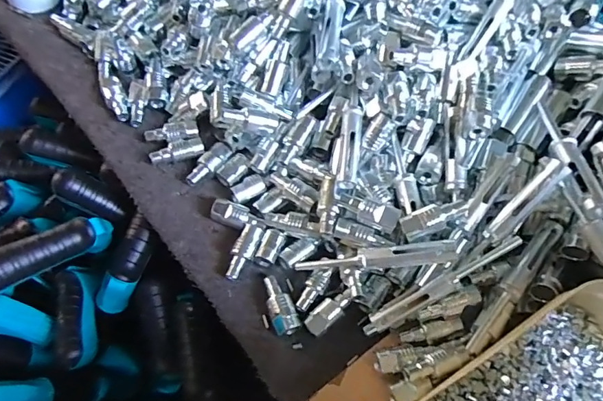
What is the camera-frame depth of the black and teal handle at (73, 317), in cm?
46.6
